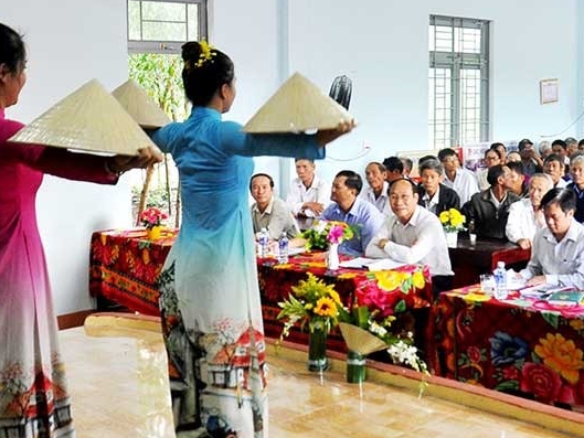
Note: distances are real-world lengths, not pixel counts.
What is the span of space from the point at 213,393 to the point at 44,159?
1272mm

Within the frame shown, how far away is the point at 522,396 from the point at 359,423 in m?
0.90

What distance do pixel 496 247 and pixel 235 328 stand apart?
3688mm

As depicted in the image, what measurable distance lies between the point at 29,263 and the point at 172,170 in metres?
5.74

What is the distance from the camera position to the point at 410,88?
10.5 metres

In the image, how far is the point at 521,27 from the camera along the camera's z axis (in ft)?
39.2

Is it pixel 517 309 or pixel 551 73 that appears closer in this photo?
pixel 517 309

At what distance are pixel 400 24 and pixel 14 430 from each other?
8.13 meters

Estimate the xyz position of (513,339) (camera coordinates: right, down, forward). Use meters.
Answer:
(1.08, 0.59, 4.67)

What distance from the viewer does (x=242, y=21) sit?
28.3ft

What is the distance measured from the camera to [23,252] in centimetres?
275

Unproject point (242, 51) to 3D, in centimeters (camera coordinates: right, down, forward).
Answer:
(-45, -152, 861)

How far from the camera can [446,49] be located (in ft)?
36.4

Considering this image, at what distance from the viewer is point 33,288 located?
277cm

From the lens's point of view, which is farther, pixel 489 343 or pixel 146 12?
pixel 146 12

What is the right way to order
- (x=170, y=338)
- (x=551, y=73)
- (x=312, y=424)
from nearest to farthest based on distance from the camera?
1. (x=170, y=338)
2. (x=312, y=424)
3. (x=551, y=73)

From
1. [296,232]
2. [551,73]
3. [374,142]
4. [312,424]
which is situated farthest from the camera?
[551,73]

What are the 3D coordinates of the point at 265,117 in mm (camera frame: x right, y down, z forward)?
(-82, -314, 2948)

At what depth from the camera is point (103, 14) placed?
7581mm

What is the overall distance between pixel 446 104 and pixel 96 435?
774 centimetres

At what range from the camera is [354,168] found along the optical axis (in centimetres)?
977

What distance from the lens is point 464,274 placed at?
6.68 metres

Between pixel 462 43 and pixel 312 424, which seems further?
pixel 462 43
